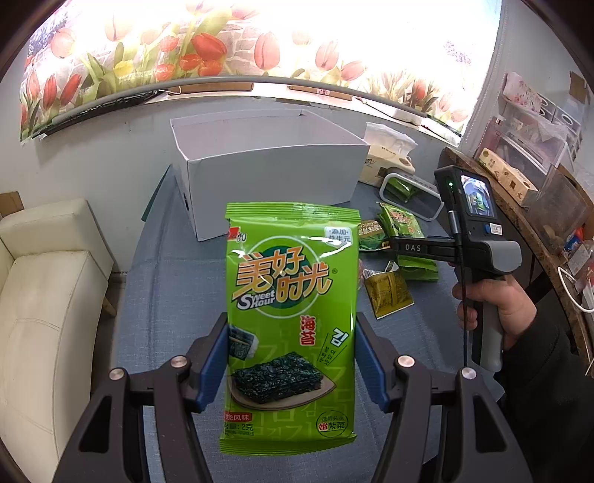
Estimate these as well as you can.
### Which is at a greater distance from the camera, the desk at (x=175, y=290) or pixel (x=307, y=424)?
The desk at (x=175, y=290)

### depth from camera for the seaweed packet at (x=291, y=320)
About 10.5cm

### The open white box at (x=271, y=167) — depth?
About 26.9cm

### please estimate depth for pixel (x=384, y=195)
About 43.7cm

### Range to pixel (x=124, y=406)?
About 4.7cm

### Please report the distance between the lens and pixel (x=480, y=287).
About 15.8cm

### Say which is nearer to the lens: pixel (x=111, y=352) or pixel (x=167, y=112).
Pixel (x=167, y=112)

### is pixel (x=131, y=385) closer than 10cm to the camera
Yep

